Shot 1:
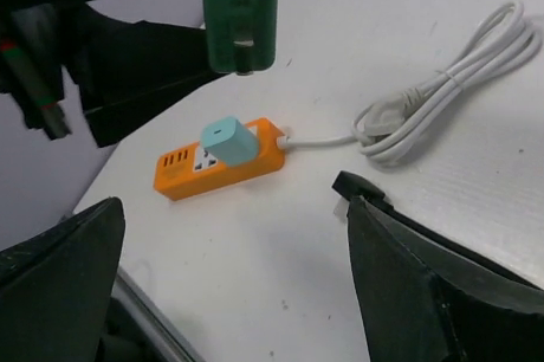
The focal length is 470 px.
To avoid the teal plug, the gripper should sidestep right.
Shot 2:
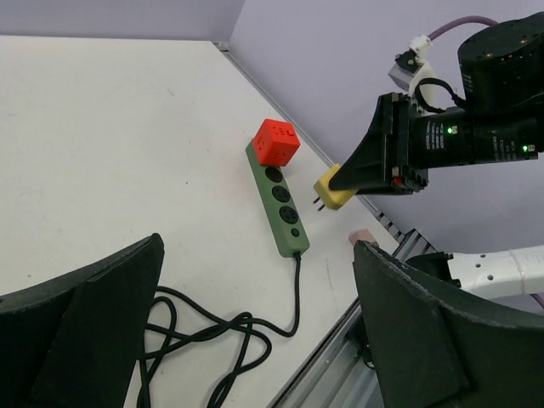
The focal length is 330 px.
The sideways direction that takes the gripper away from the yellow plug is left.
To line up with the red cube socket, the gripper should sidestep right.
